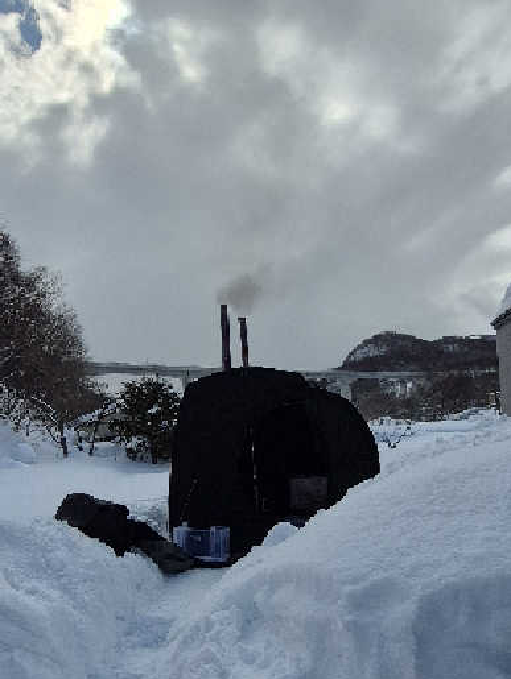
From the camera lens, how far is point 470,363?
39047 millimetres

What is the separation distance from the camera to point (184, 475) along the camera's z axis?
690 centimetres

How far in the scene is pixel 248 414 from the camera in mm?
6825

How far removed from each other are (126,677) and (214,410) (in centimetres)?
384

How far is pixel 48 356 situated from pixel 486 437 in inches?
775

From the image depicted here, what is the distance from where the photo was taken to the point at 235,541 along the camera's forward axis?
6.55 metres

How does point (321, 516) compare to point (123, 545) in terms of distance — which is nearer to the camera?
point (321, 516)

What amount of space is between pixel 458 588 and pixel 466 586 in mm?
25

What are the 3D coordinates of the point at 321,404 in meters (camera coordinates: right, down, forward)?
(0.77, 0.81, 6.94)

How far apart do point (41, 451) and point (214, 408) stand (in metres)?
12.7

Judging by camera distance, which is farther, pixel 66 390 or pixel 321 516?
pixel 66 390

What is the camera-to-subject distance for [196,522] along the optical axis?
661 centimetres

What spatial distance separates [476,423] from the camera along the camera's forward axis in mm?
21992

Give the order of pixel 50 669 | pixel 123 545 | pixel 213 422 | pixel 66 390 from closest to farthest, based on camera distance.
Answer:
pixel 50 669, pixel 123 545, pixel 213 422, pixel 66 390

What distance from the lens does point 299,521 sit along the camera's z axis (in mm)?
6658

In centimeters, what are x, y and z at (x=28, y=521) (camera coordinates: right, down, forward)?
(-185, 150, 464)

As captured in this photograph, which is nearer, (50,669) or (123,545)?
(50,669)

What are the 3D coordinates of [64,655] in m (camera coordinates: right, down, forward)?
(-1.10, 1.82, 3.18)

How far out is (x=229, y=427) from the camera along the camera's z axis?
6800mm

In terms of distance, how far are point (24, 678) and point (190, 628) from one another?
936mm

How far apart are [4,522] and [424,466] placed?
322 cm

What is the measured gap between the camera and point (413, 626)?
1.63 meters

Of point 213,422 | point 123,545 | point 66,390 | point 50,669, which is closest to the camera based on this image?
point 50,669
